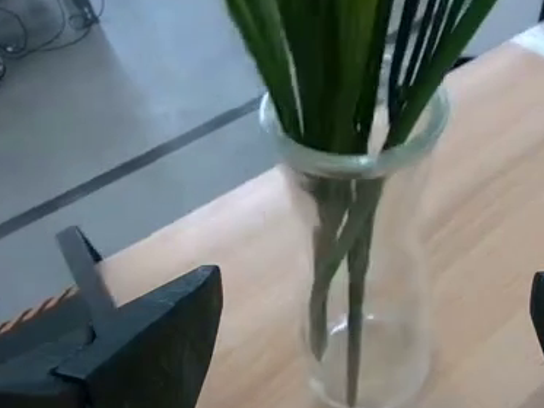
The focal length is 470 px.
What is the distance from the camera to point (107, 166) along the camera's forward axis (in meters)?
2.013

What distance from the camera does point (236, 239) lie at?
0.278m

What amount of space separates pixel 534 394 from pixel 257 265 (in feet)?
0.492

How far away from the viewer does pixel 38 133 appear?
2.258 metres

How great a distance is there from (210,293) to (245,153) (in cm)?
184.6

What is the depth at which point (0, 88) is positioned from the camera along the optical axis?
101.38 inches

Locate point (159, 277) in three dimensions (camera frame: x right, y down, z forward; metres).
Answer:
(-0.060, 0.040, 0.270)

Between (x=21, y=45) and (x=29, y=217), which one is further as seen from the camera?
(x=21, y=45)

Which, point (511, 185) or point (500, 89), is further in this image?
point (500, 89)

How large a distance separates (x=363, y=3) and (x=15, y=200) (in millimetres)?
2112

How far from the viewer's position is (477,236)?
0.815 feet

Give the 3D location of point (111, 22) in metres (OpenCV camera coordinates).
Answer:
(-0.910, -1.048, 2.897)

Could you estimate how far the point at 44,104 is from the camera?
2.410 metres

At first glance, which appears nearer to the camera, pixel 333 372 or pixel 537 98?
pixel 333 372

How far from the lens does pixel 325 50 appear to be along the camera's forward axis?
0.124 metres

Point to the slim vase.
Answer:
[353, 267]

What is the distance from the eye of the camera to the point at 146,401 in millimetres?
76

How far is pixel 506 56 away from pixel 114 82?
234.9cm
